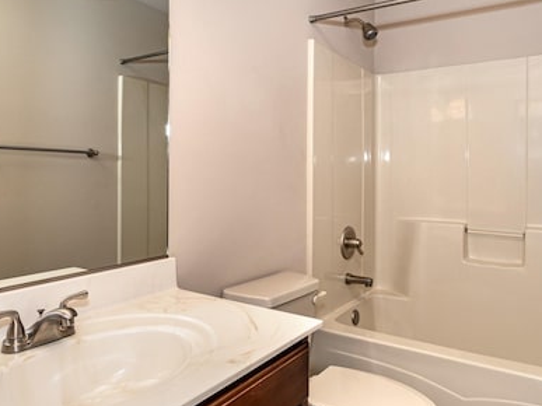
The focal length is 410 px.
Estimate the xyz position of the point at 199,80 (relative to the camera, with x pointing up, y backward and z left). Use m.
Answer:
(0.43, -1.41, 0.25)

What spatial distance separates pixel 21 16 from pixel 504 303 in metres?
2.52

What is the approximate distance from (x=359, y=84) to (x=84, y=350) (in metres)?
2.08

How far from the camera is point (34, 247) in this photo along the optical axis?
104 cm

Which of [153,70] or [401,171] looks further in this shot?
[401,171]

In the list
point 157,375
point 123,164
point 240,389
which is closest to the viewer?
point 240,389

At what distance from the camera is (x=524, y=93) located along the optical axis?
2.18m

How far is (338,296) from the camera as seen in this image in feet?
7.38

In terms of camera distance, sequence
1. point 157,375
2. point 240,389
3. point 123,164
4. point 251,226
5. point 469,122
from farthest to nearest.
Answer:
point 469,122
point 251,226
point 123,164
point 157,375
point 240,389

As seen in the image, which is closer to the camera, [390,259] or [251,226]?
[251,226]

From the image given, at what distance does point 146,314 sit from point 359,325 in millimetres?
1566

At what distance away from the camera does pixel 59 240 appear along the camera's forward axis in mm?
1094

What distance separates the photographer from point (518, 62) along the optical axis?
2.19 meters

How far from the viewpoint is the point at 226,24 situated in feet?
4.91

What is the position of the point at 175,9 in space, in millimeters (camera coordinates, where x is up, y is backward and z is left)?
(640, -1311, 311)

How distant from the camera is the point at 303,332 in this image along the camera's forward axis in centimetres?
98

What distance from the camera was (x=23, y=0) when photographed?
0.98 metres

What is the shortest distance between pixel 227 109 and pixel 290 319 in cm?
84

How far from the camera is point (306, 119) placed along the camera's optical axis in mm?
1991

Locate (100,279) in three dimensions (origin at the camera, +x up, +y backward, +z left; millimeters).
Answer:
(-203, -1144, 458)

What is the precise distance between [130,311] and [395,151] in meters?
2.02

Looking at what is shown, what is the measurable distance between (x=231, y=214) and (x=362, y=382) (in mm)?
785

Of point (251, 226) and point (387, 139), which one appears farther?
point (387, 139)
